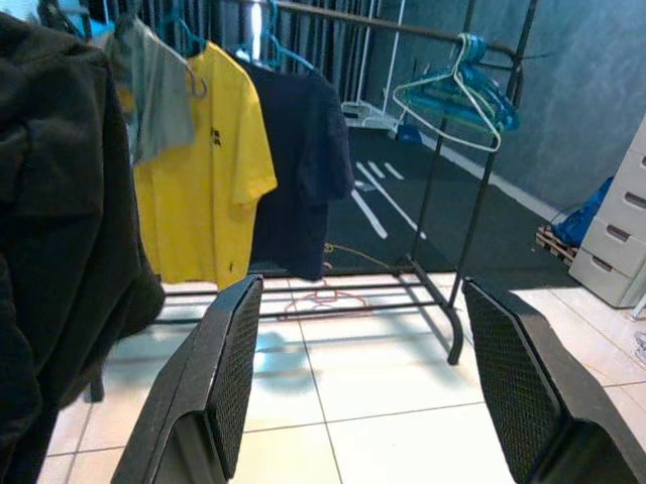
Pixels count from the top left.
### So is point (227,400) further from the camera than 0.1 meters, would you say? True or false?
false

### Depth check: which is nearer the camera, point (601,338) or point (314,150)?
point (314,150)

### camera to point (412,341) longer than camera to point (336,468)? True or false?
true

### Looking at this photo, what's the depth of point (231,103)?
0.720 meters

